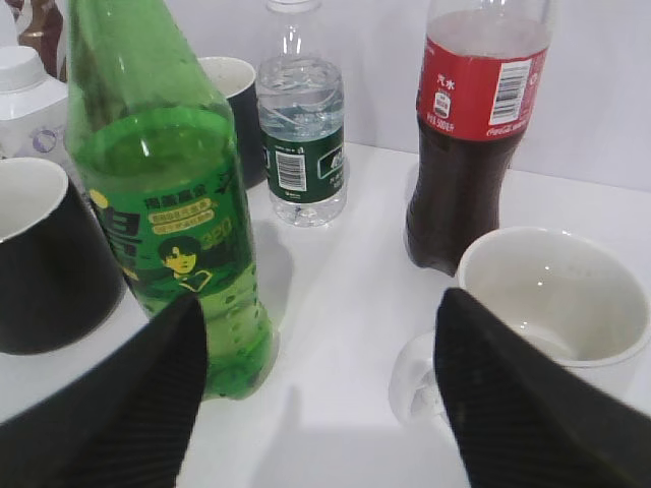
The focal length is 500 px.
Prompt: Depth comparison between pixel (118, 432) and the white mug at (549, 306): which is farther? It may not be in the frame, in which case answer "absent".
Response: white mug at (549, 306)

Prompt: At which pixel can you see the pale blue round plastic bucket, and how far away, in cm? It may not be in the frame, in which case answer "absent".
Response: absent

